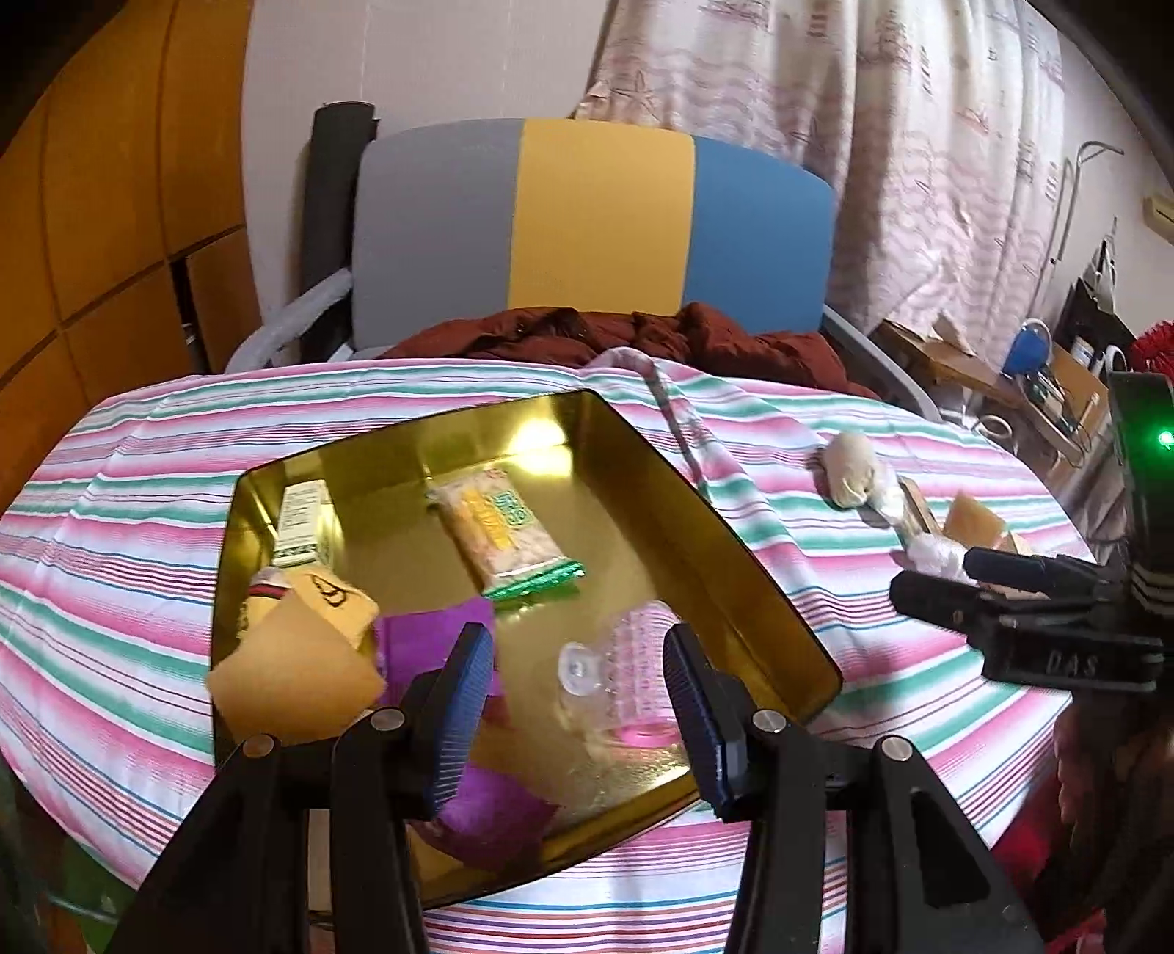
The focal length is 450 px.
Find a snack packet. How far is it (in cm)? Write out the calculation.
Location: (499, 529)
Edges: (462, 555), (533, 513)
Size in pixels = sqrt((533 - 462)^2 + (555 - 513)^2) = 82 px
Actual size: about 5.2 cm
Distance = focal length * actual size / size in pixels = 450 * 5.2 / 82 = 28.5 cm
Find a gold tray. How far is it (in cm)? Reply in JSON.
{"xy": [742, 557], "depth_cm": 23.2}
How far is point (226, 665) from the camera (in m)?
0.134
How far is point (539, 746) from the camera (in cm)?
20.0
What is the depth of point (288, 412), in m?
0.395
